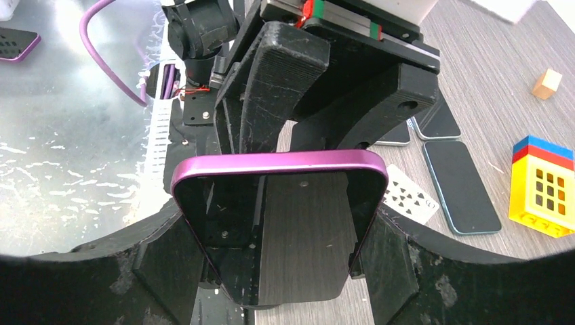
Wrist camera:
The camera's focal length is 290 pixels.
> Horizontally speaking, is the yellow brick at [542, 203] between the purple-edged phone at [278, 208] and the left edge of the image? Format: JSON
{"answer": "no"}
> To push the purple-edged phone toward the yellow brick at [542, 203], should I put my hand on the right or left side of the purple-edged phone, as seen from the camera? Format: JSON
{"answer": "left"}
